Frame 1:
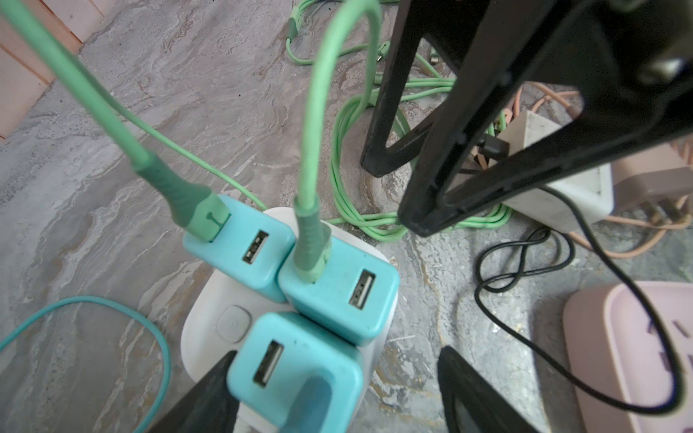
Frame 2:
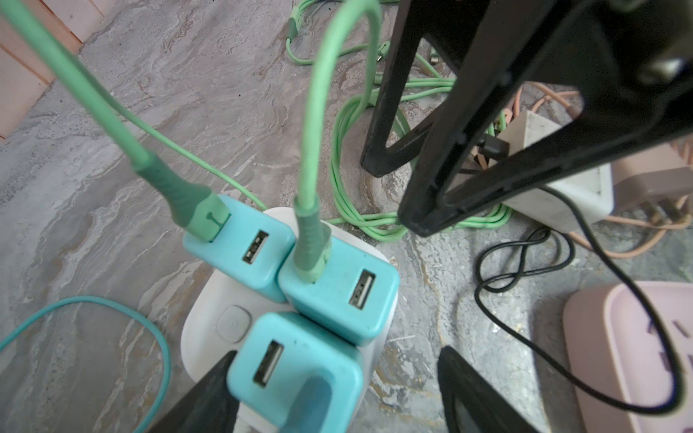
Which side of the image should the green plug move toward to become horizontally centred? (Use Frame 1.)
Right.
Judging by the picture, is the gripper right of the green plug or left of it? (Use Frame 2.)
Right.
